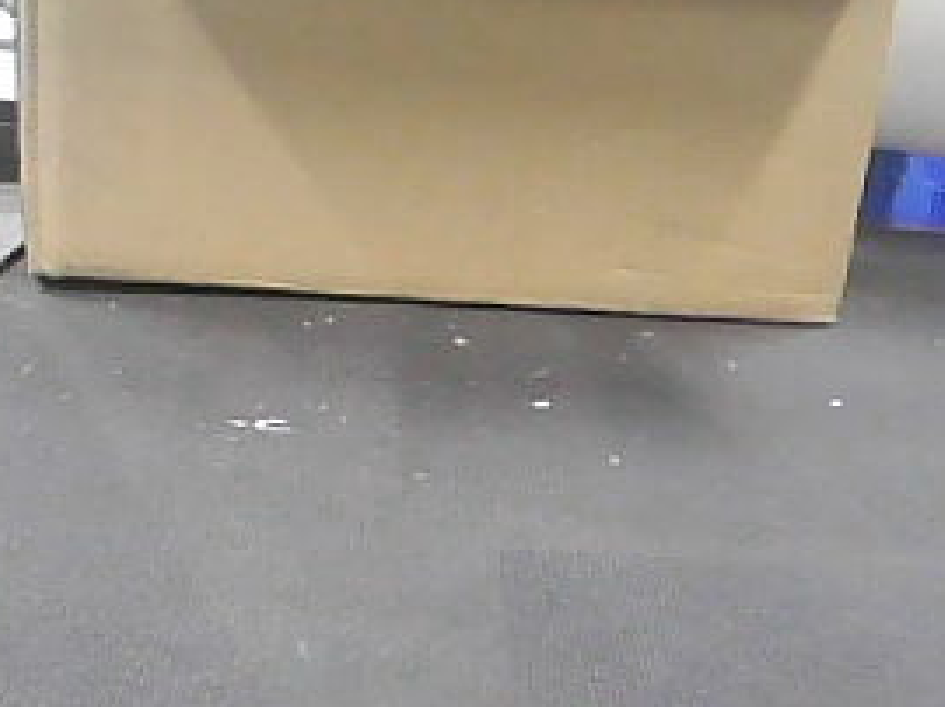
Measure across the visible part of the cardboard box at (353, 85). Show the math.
True size ≈ 44.9 cm
Endpoints: (26, 85), (880, 85)
Size in the image = 880 − 26 = 854 px
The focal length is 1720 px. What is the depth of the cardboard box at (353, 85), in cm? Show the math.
Distance from the camera = focal length × true size / size in the image = 1720 × 44.9 / 854 = 90.4 cm
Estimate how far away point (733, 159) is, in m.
0.935
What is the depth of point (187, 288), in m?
0.937
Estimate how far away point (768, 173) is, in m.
0.941
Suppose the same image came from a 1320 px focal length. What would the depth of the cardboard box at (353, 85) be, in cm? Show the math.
Distance from the camera = focal length × true size / size in the image = 1320 × 44.9 / 854 = 69.4 cm
